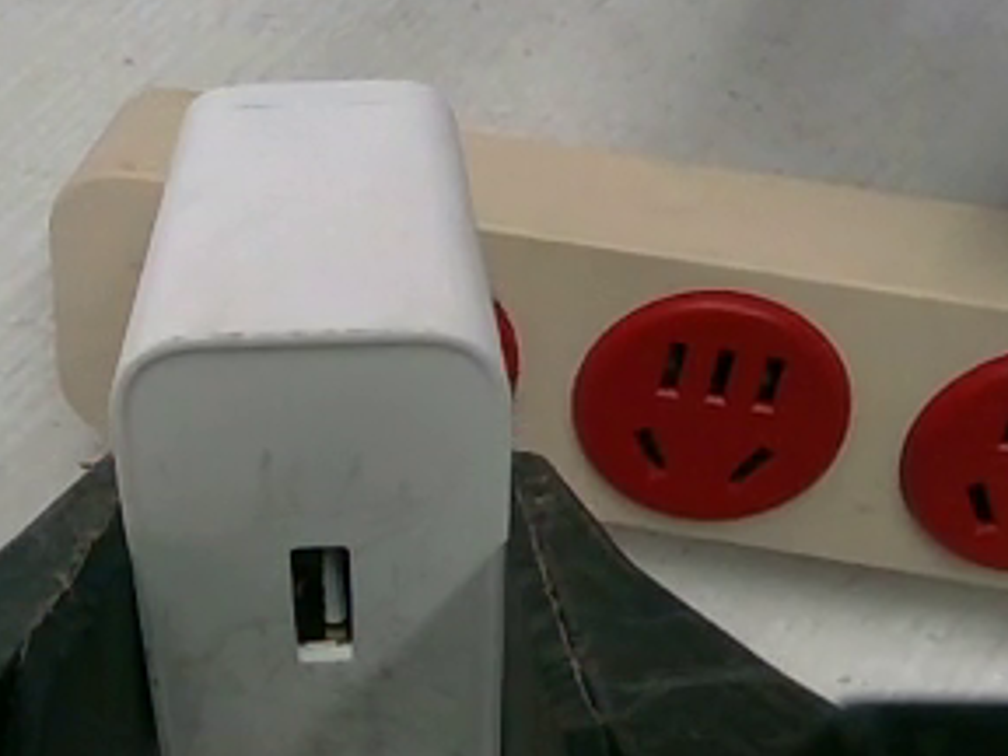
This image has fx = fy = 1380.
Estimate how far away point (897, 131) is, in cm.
23.9
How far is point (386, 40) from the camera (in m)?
0.249
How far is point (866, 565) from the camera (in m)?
0.214
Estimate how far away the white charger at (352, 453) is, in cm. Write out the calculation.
Actual size ≈ 3.1 cm
Opposite edges: (117, 453), (509, 453)
Size in pixels = 509 − 117 = 392 px
Depth = focal length × actual size ÷ size in pixels = 1380 × 3.1 ÷ 392 = 10.9 cm
